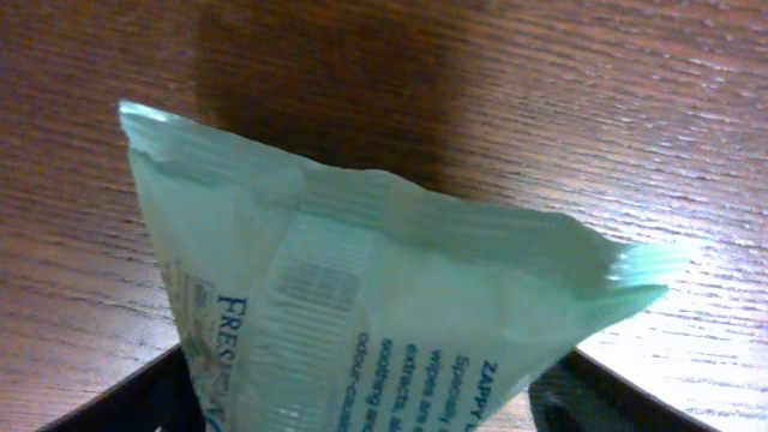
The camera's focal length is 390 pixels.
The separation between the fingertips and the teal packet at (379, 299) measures 37mm.
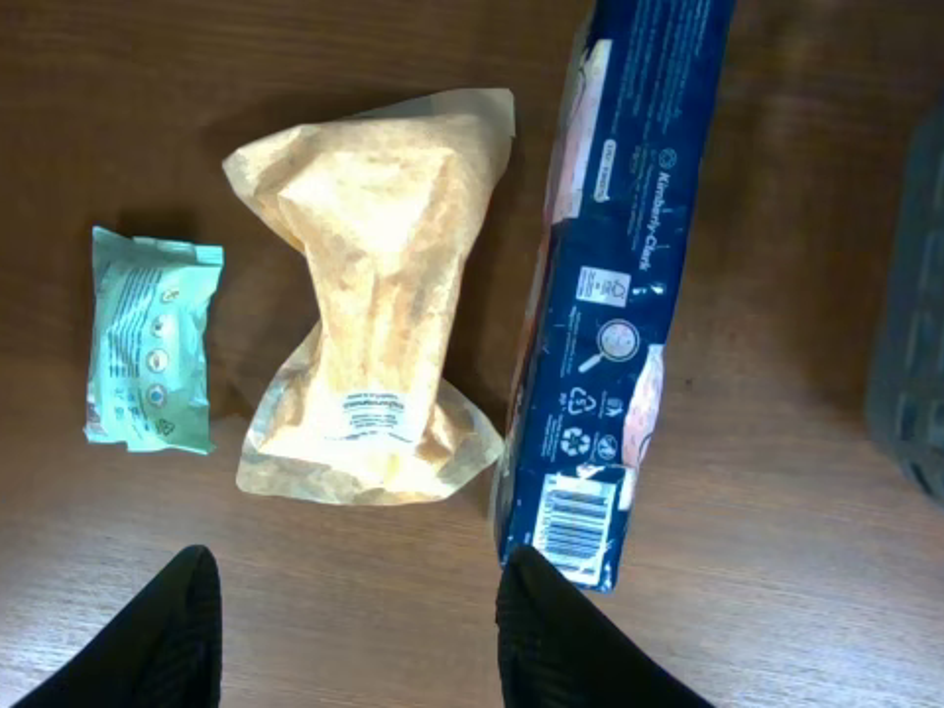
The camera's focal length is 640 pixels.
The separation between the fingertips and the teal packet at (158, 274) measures 265mm.
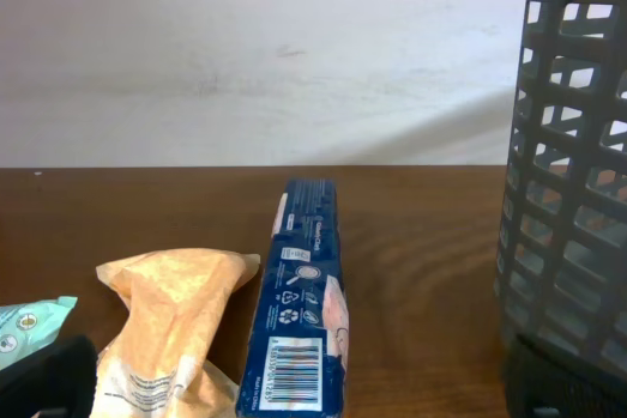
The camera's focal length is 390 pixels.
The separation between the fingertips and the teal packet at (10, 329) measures 294mm.
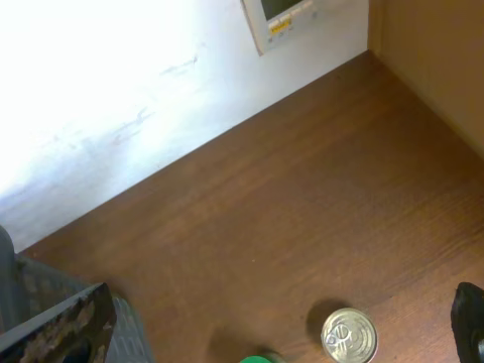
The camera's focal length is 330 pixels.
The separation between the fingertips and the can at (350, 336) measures 399mm.
